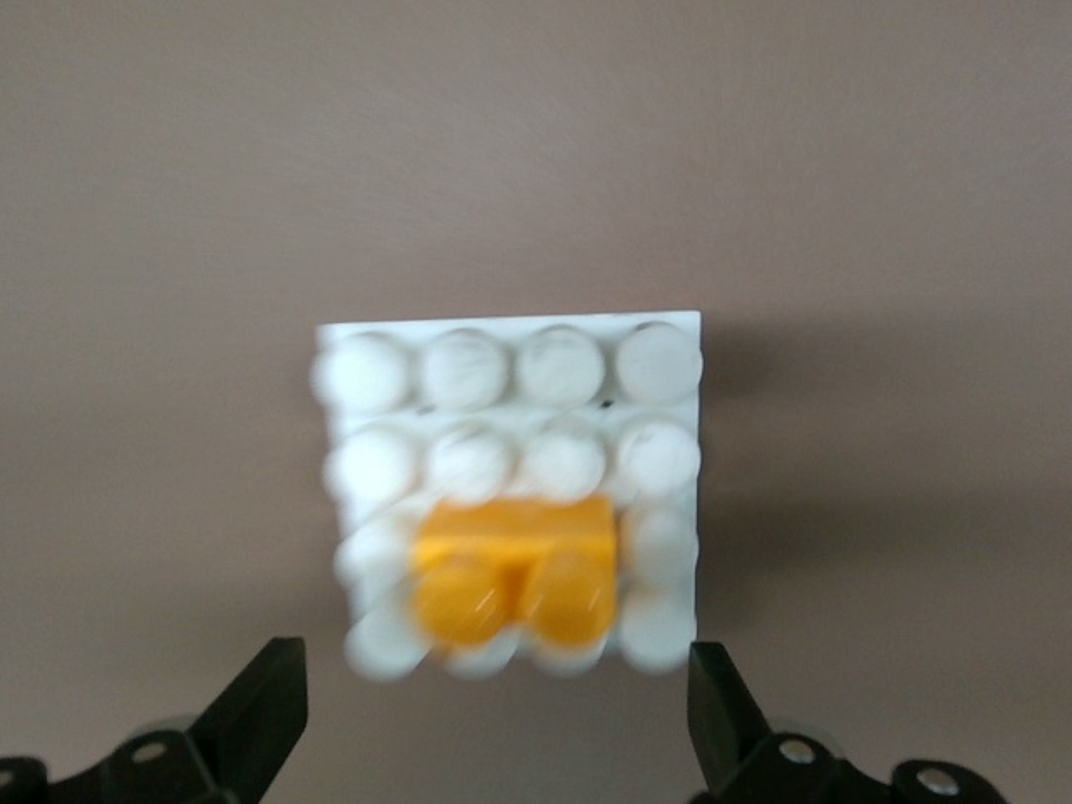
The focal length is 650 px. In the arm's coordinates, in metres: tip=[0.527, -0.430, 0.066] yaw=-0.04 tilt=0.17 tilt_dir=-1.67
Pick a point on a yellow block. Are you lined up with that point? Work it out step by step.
Yellow block: at (513, 568)
Spot straight below the gripper: (507, 588)
Error right in the picture ≈ 0.001 m
Error up in the picture ≈ 0.003 m
Picture right, in the arm's axes = (cos(yaw), sin(yaw)) = (cos(-0.04), sin(-0.04)) = (0.999, -0.040)
Picture up, in the arm's axes = (-sin(yaw), cos(yaw)) = (0.040, 0.999)
Move = error right · picture right + error up · picture up = 0.001 · (0.999, -0.040) + 0.003 · (0.040, 0.999) = (0.001, 0.003) m
New position = tip + move = (0.527, -0.430) + (0.001, 0.003) = (0.528, -0.427) m
Length of the move = √(0.001² + 0.003²) = 0.003 m
Lined up (within 0.02 m)? 0.003 < 0.02, so yes
